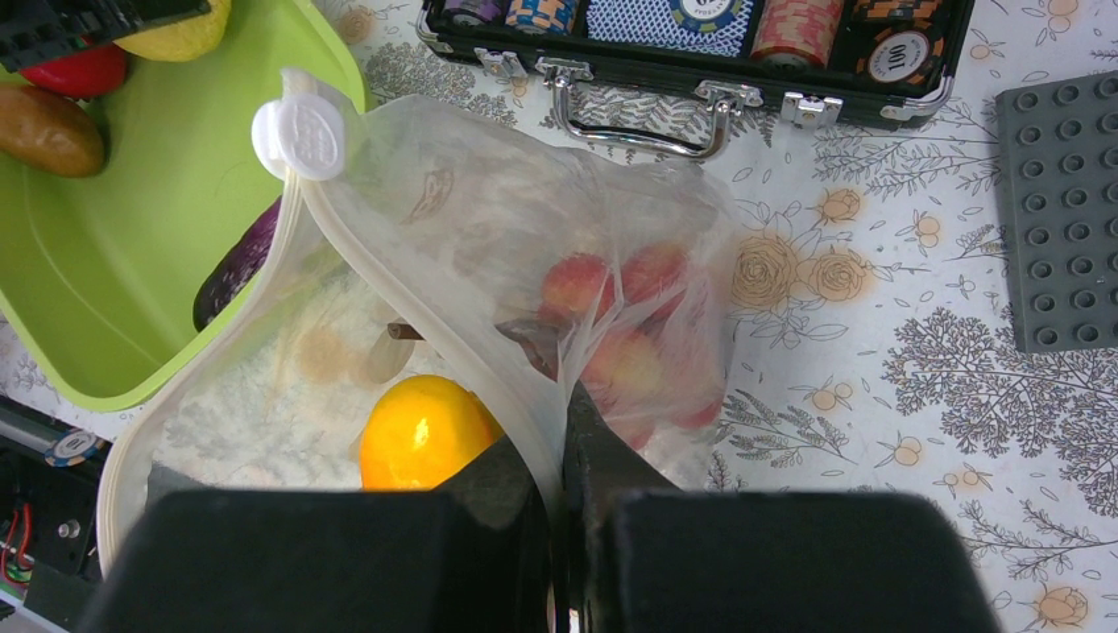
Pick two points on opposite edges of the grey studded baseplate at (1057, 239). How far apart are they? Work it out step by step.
Real size ≈ 12.5 cm
Edges: (1057, 82), (1057, 350)
Size in the image = 350 − 82 = 268 px
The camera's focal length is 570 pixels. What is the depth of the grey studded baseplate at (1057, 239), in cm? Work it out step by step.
Depth = focal length × real size ÷ size in the image = 570 × 12.5 ÷ 268 = 26.6 cm
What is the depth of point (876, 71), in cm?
29.5
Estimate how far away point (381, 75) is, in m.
0.397
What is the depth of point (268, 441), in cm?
39.4
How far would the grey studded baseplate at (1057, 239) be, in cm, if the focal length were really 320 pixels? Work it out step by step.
Depth = focal length × real size ÷ size in the image = 320 × 12.5 ÷ 268 = 14.9 cm
